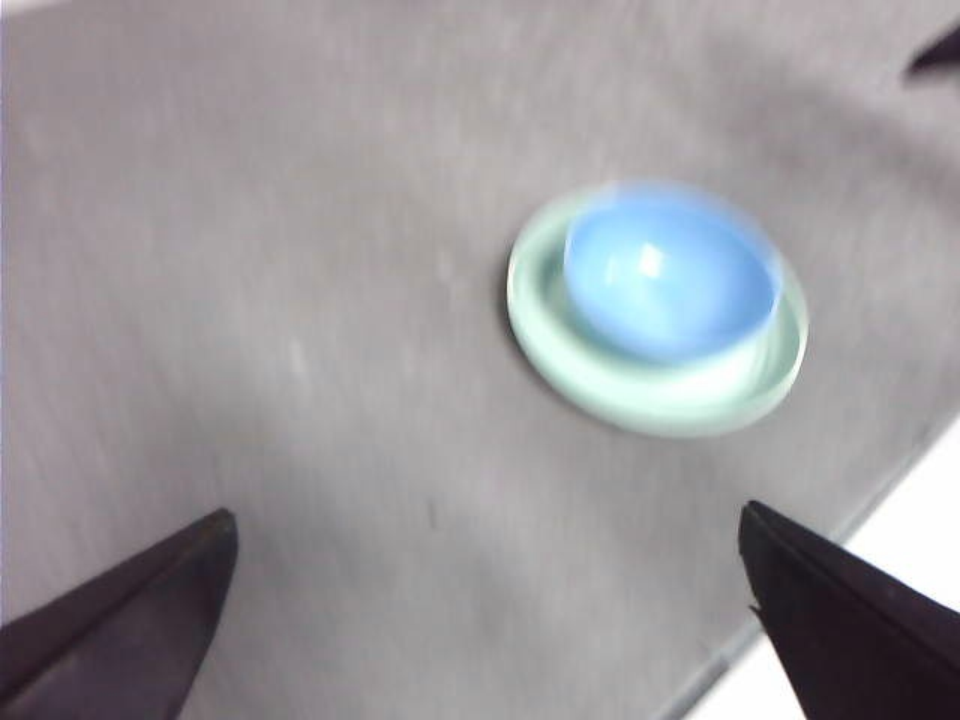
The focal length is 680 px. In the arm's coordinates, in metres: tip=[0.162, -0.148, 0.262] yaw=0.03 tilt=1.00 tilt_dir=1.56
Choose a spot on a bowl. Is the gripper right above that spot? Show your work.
Bowl: pixel (671, 276)
Going straight down, the gripper lands: below the image
Gap right in the image ~ 0.142 m
Gap up in the image ~ 0.282 m
Image right, in the arm's axes = (cos(yaw), sin(yaw)) = (cos(0.03), sin(0.03)) = (1.000, 0.030)
Image up, in the arm's axes = (-sin(yaw), cos(yaw)) = (-0.030, 1.000)
Move = gap right * image right + gap up * image up = 0.142 * (1.000, 0.030) + 0.282 * (-0.030, 1.000) = (0.134, 0.286) m
New position = tip + move = (0.162, -0.148) + (0.134, 0.286) = (0.296, 0.138) m
Distance to move = sqrt(0.134**2 + 0.286**2) = 0.316 m
Lined up (within 0.02 m)? 0.316 >= 0.02, so no
